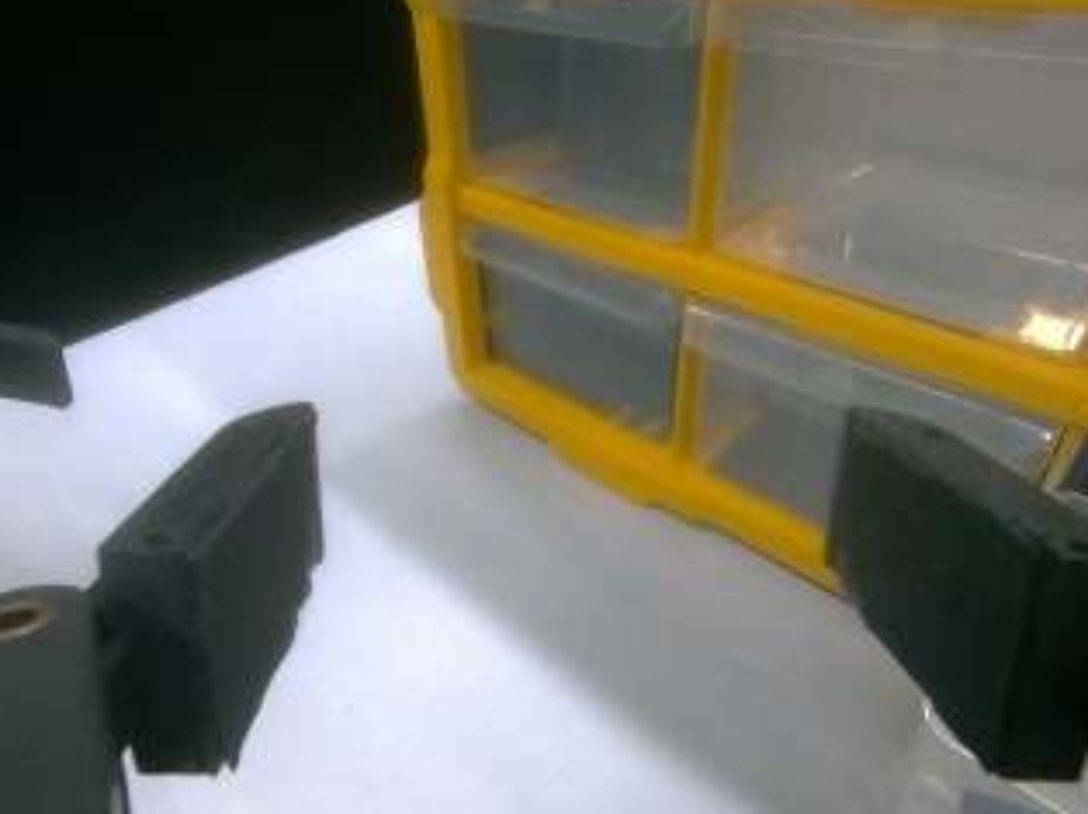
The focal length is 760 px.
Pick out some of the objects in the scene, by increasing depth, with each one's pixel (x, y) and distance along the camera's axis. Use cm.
1. clear plastic drawer: [770, 403]; 27.5 cm
2. clear plastic drawer: [597, 337]; 32.8 cm

